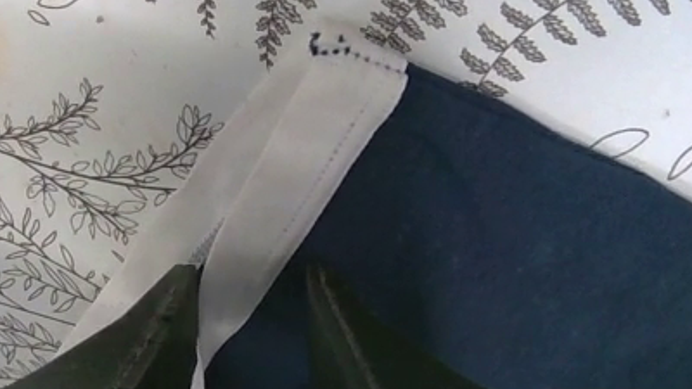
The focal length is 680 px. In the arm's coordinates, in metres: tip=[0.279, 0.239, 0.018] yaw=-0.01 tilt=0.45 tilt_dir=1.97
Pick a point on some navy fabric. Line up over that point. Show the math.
Navy fabric: at (542, 265)
Where the gripper would land: (250, 281)
Offset right in the image ≈ 0.059 m
Offset up in the image ≈ 0.013 m
Image right, in the arm's axes = (cos(yaw), sin(yaw)) = (cos(-0.01), sin(-0.01)) = (1.000, -0.010)
Image up, in the arm's axes = (-sin(yaw), cos(yaw)) = (0.010, 1.000)
Move = offset right * image right + offset up * image up = 0.059 * (1.000, -0.010) + 0.013 * (0.010, 1.000) = (0.059, 0.012) m
New position = tip + move = (0.279, 0.239) + (0.059, 0.012) = (0.338, 0.251) m
Length of the move = sqrt(0.059^2 + 0.012^2) = 0.060 m
Lined up before moving (within 0.02 m)? 0.060 >= 0.02, so no
